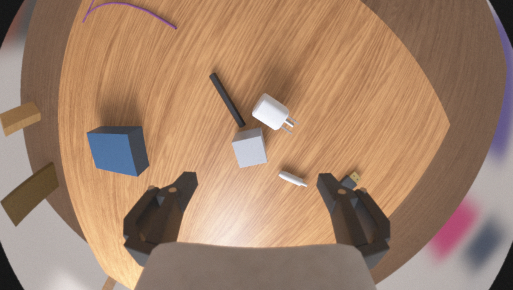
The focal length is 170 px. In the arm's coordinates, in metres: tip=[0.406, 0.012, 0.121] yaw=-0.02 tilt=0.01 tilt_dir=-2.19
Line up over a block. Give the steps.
Block: pixel (250, 147)
Going straight down, the gripper lands at: (258, 143)
Error right in the image ≈ -0.008 m
Error up in the image ≈ -0.005 m
Image right, in the arm's axes = (cos(yaw), sin(yaw)) = (cos(-0.02), sin(-0.02)) = (1.000, -0.020)
Image up, in the arm's axes = (-sin(yaw), cos(yaw)) = (0.020, 1.000)
Move = error right · image right + error up · image up = -0.008 · (1.000, -0.020) + (-0.005) · (0.020, 1.000) = (-0.008, -0.005) m
Goal = tip + move = (0.406, 0.012) + (-0.008, -0.005) = (0.398, 0.007) m
Length of the move = √((-0.008)² + (-0.005)²) = 0.009 m
Lined up already (within 0.02 m)? 0.009 < 0.02, so yes
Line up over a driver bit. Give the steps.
Driver bit: pixel (227, 99)
Going straight down, the gripper lands at: (258, 143)
Error right in the image ≈ -0.034 m
Error up in the image ≈ 0.042 m
Image right, in the arm's axes = (cos(yaw), sin(yaw)) = (cos(-0.02), sin(-0.02)) = (1.000, -0.020)
Image up, in the arm's axes = (-sin(yaw), cos(yaw)) = (0.020, 1.000)
Move = error right · image right + error up · image up = -0.034 · (1.000, -0.020) + 0.042 · (0.020, 1.000) = (-0.033, 0.043) m
Goal = tip + move = (0.406, 0.012) + (-0.033, 0.043) = (0.373, 0.055) m
Length of the move = √((-0.033)² + 0.043²) = 0.054 m
Lined up already (within 0.02 m)? 0.054 ≥ 0.02, so no
